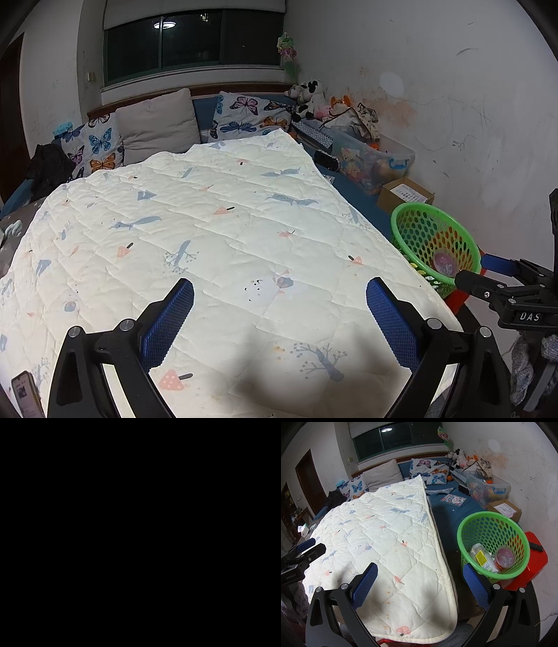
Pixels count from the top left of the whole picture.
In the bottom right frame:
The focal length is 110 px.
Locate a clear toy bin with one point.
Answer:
(488, 489)

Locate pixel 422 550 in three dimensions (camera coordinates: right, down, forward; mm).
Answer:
(5, 40, 245)

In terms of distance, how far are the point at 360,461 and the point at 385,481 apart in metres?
1.34

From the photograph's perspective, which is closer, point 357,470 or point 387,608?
point 387,608

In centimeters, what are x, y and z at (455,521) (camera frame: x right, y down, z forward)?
(25.3, -9.0, 75.1)

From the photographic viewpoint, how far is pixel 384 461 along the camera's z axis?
1.77 metres

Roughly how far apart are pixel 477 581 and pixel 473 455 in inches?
61.59

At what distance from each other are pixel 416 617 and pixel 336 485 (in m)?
2.40

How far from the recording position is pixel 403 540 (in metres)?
0.28

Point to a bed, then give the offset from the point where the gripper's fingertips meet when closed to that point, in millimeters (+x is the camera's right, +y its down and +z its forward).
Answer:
(454,512), offset (272, -212, 696)

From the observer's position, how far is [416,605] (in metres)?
0.16

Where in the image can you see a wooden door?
(310, 480)

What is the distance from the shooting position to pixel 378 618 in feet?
0.47

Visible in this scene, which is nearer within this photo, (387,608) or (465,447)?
(387,608)

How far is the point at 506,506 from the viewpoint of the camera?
2.224 feet

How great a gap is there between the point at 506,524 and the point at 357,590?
0.47 m

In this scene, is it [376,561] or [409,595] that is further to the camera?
[376,561]

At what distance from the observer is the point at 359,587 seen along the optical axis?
6.7 cm

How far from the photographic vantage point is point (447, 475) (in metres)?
1.38

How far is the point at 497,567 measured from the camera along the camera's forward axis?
28.4cm
